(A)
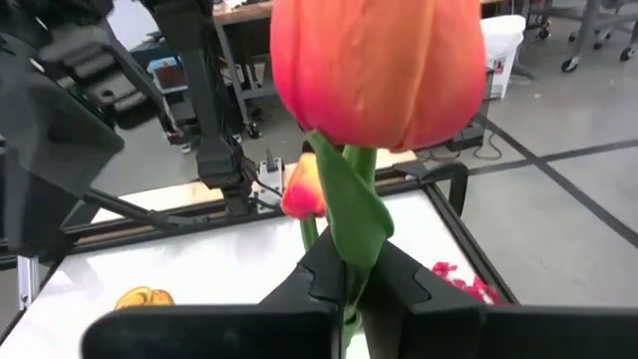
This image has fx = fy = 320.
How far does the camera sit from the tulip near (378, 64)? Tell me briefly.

Depth: 0.06m.

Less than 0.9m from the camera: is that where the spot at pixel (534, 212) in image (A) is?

No

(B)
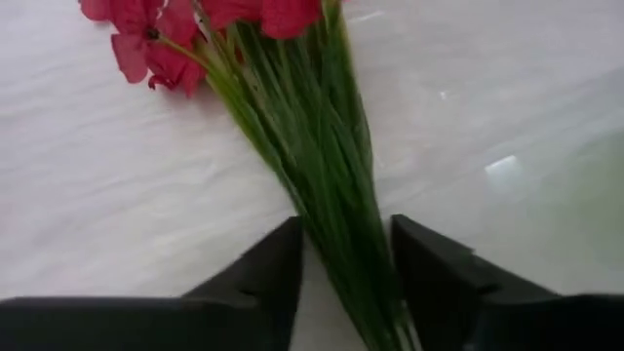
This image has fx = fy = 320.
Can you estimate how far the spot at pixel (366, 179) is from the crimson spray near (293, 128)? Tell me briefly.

0.03m

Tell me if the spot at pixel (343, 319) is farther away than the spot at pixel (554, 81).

No

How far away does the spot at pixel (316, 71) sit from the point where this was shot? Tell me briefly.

Close to 0.12m.

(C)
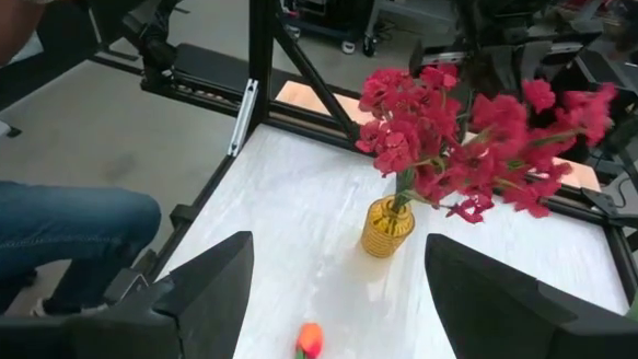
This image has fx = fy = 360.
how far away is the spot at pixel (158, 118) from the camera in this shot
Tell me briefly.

Roughly 1.97m from the viewpoint.

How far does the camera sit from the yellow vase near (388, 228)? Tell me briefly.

Roughly 0.52m from the viewpoint.

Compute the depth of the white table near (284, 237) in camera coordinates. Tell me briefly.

0.57m or so.

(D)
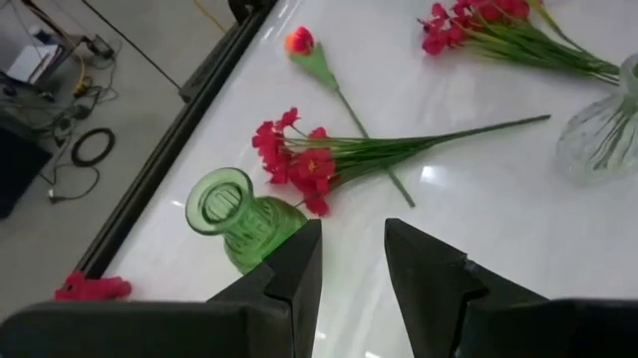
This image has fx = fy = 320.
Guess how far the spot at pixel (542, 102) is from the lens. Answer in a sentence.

The depth is 0.33m.

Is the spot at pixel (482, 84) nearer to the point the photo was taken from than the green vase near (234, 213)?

No

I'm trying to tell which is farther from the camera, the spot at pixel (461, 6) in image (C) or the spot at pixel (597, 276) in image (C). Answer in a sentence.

That would be the spot at pixel (597, 276) in image (C).

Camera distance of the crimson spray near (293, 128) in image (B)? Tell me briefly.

About 0.11m from the camera.

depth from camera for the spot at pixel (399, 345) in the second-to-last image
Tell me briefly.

Looks like 0.49m.

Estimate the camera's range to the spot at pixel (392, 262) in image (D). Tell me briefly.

Depth: 0.10m.

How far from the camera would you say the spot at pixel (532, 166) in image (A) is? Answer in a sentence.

The spot at pixel (532, 166) in image (A) sits about 1.96m away.

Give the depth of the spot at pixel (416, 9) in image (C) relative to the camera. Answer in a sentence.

It's roughly 2.59m from the lens.

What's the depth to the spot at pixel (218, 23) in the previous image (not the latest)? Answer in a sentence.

I'd estimate 2.81m.

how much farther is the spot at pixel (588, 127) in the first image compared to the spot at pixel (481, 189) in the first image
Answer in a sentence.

I'd say 0.35m.

